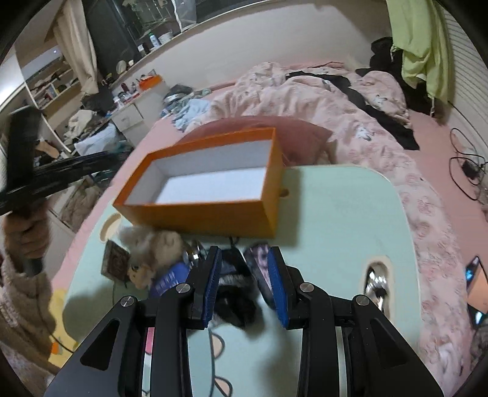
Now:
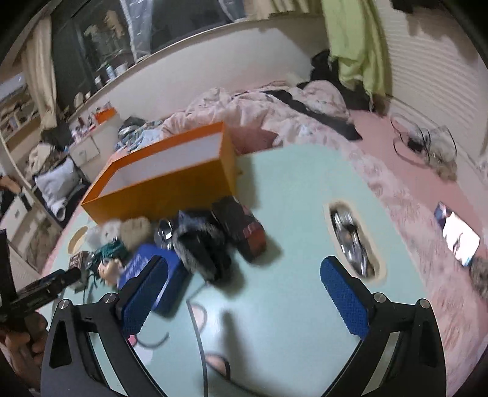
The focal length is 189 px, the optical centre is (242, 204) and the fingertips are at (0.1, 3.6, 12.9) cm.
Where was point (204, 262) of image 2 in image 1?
[230, 320]
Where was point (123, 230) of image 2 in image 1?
[155, 244]
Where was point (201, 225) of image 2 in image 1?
[230, 279]
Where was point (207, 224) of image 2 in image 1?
[236, 277]
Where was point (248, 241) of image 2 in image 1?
[274, 300]
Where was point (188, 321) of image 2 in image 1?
[206, 346]
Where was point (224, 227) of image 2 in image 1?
[252, 275]
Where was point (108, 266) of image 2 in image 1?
[139, 272]
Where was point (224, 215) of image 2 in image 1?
[255, 264]
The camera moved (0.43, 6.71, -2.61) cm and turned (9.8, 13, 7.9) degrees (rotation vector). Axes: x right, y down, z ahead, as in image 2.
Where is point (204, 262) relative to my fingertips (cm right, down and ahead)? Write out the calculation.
In image 1: (230, 320)
Lens distortion: too large to triangulate
Depth by eye ~ 12.9 cm
Right of the camera ~ -2.7 cm
Down from the camera ~ 4.1 cm
Offset = (right, down, depth) - fingertips = (-2.7, 4.1, 12.9) - (0.1, 3.6, 12.9) = (-2.8, 0.5, 0.0) cm
Between the fingers? maybe
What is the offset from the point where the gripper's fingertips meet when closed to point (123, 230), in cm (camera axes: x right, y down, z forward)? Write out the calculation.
In image 1: (155, 244)
Lens distortion: significant, but it mostly cancels in the depth
With the camera's turn undone = (155, 244) rotated by (-9.8, -13, -7.9) degrees = (98, 306)
Parallax in y = 306 - 230 = 76 px
Pixels from centre = 306 - 204 = 102 px
Depth = (focal length * move down - pixels from centre * move ahead) / parallax = (189 * 6.71 - 102 * (-2.61)) / 76 = (1268.19 - (-266.22)) / 76 = 1534.41 / 76 = 20.2 cm
Right of the camera ~ -14.9 cm
Down from the camera ~ 3.2 cm
Offset = (right, down, depth) - fingertips = (-14.9, 3.2, 20.2) - (0.1, 3.6, 12.9) = (-15.0, -0.4, 7.3) cm
Between the fingers? no
